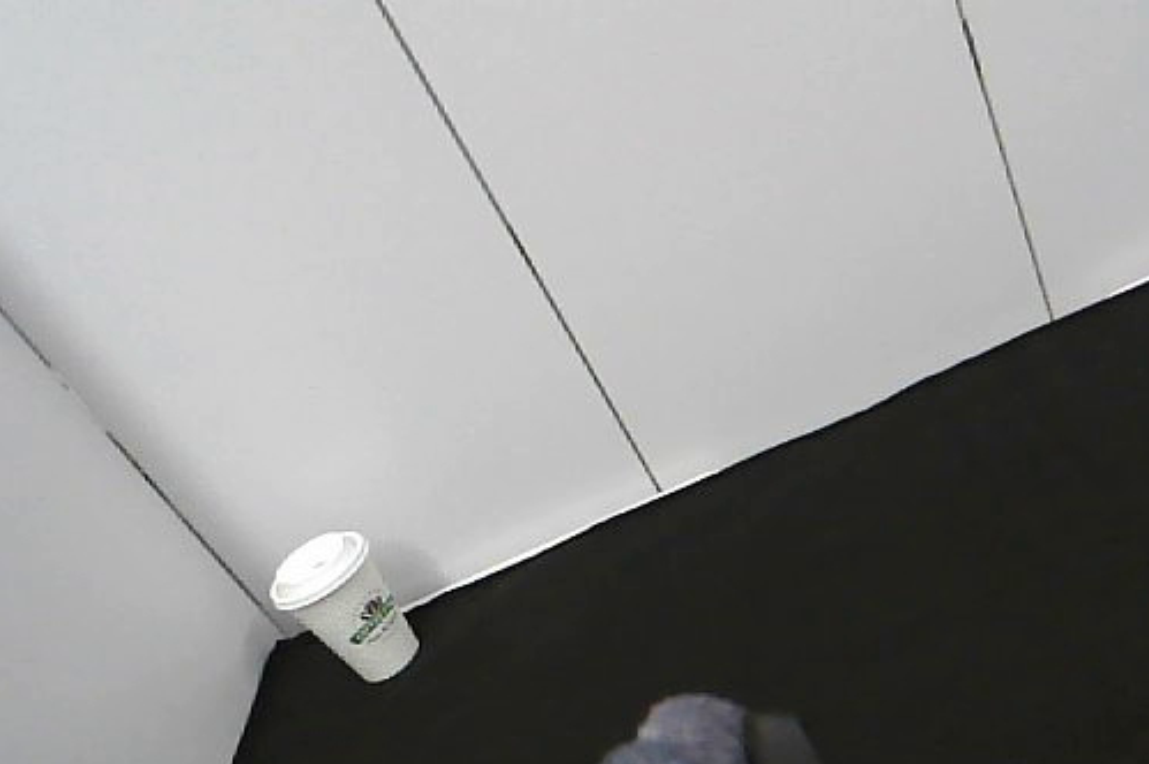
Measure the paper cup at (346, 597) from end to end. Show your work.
True size ≈ 13.8 cm
Edges: (298, 549), (408, 660)
Size in the image = sqrt((408 - 298)^2 + (660 - 549)^2) = 156 px
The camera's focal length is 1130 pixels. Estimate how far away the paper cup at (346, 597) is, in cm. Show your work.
Distance from the camera = focal length * true size / size in the image = 1130 * 13.8 / 156 = 100.0 cm
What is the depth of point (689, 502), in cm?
104.6
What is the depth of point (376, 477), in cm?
106.5
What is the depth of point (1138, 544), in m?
0.765
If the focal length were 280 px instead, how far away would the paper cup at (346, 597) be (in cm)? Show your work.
Distance from the camera = focal length * true size / size in the image = 280 * 13.8 / 156 = 24.8 cm
